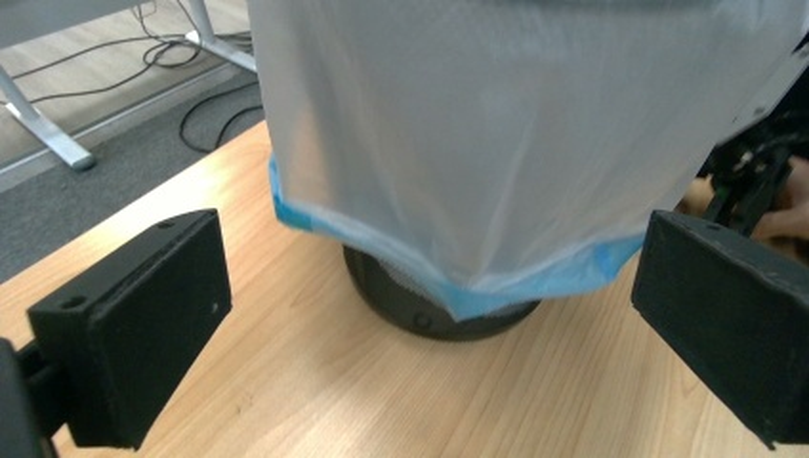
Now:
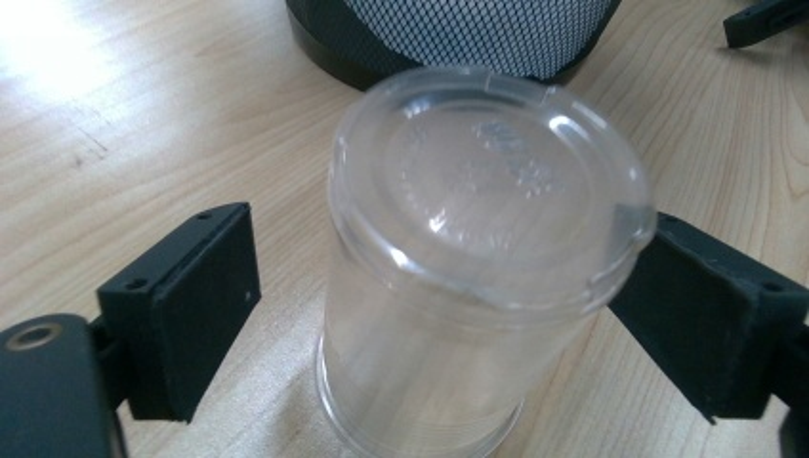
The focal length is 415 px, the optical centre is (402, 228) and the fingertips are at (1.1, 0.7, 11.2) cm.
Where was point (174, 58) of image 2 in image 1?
[277, 310]
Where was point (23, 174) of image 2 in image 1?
[209, 423]
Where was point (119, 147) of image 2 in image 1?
[260, 394]
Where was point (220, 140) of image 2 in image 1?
[319, 382]
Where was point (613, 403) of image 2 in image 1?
out of view
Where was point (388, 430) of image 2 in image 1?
out of view
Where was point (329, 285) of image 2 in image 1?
out of view
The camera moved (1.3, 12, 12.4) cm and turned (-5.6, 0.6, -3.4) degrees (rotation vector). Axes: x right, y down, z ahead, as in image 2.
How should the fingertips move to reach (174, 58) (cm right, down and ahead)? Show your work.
Same point in image 1: (277, 310)
Lens distortion: small
Without the rotation = (277, 310) rotated by (5.6, -0.6, 3.4) degrees = (271, 261)
Parallax in y = 261 − 58 = 203 px
Pixels from centre = 261 − 228 = 33 px
Depth = (focal length × move down − pixels from centre × move ahead) / parallax = (415 × 12 − 33 × 12.4) / 203 = (4980 − 409.2) / 203 = 4570.8 / 203 = 22.5 cm
Right of the camera ≈ -12.5 cm
Down from the camera ≈ -9.3 cm
Offset = (right, down, depth) − fingertips = (-12.5, -9.3, 22.5) − (1.1, 0.7, 11.2) = (-13.6, -10.0, 11.3) cm
If I closed now, would that point be between the fingertips? no
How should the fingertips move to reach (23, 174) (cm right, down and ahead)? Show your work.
Same point in image 1: (209, 423)
Lens distortion: small
Without the rotation = (209, 423) rotated by (5.6, -0.6, 3.4) degrees = (202, 365)
Parallax in y = 365 − 174 = 191 px
Pixels from centre = 365 − 228 = 137 px
Depth = (focal length × move down − pixels from centre × move ahead) / parallax = (415 × 12 − 137 × 12.4) / 191 = (4980 − 1698.8) / 191 = 3281.2 / 191 = 17.2 cm
Right of the camera ≈ -15.9 cm
Down from the camera ≈ -2.2 cm
Offset = (right, down, depth) − fingertips = (-15.9, -2.2, 17.2) − (1.1, 0.7, 11.2) = (-17.0, -2.9, 6.0) cm
If I closed now, would that point be between the fingertips? no
